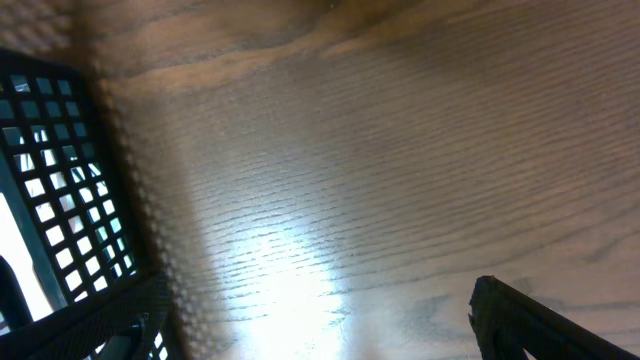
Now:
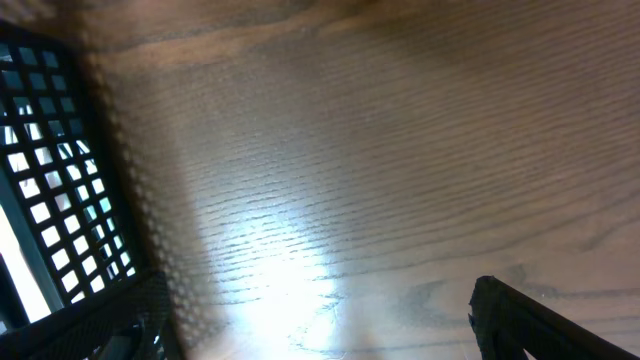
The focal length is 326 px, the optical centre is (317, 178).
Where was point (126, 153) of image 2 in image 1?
[135, 174]
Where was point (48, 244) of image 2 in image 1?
[62, 266]
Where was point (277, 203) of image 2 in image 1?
[282, 220]
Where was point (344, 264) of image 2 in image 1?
[350, 279]
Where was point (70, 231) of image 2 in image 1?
[82, 252]
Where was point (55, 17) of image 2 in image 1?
[69, 47]
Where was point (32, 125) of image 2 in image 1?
[47, 151]
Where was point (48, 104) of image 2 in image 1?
[62, 130]
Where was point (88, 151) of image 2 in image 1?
[99, 173]
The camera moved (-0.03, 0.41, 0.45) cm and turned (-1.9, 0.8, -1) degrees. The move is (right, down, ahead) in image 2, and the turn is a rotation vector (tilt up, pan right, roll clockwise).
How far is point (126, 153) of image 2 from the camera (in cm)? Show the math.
In image 1: (135, 174)
Lens distortion: small
Without the rotation = (135, 174) rotated by (1.9, -0.8, 1) degrees = (129, 160)
Shift in y = 160 - 153 = 7 px, too small to triangulate
Depth by eye ≈ 21.2 cm
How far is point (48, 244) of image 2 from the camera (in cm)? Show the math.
In image 1: (62, 266)
Lens distortion: small
Without the rotation = (62, 266) rotated by (1.9, -0.8, 1) degrees = (55, 251)
Shift in x = 55 - 48 = 7 px, too small to triangulate
Depth by eye ≈ 14.7 cm
